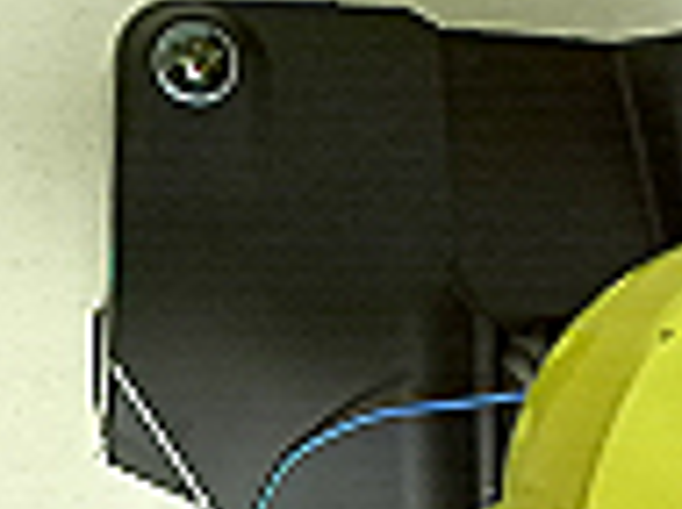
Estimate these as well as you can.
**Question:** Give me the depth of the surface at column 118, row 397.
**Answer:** approx. 40 centimetres

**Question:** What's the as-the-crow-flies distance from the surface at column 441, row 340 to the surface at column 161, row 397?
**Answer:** approx. 18 centimetres

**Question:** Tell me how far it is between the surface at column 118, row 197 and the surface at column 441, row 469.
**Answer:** approx. 27 centimetres

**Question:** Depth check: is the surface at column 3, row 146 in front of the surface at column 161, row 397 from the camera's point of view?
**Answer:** no

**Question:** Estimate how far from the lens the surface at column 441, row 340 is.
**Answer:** approx. 43 centimetres

